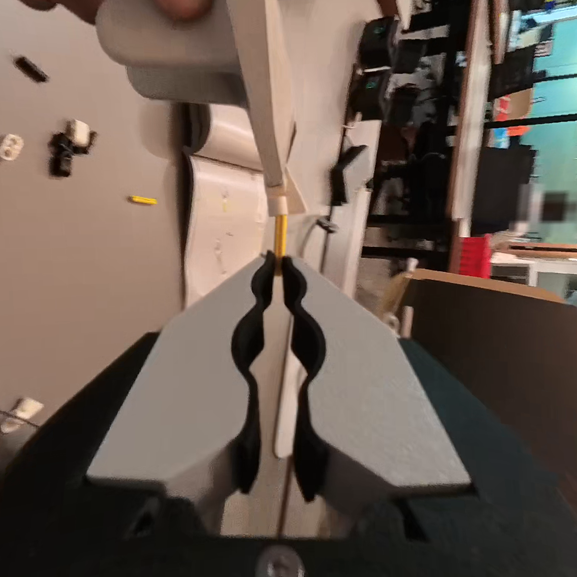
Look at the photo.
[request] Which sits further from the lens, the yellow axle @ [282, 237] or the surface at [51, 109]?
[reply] the surface at [51, 109]
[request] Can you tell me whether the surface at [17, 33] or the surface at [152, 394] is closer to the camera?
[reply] the surface at [152, 394]
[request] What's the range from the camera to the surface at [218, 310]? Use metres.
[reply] 0.102 m
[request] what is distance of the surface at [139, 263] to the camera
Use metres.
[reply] 0.319 m
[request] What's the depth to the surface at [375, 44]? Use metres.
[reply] 0.666 m
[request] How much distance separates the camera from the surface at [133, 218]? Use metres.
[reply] 0.311 m
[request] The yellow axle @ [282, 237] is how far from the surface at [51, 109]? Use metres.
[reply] 0.196 m
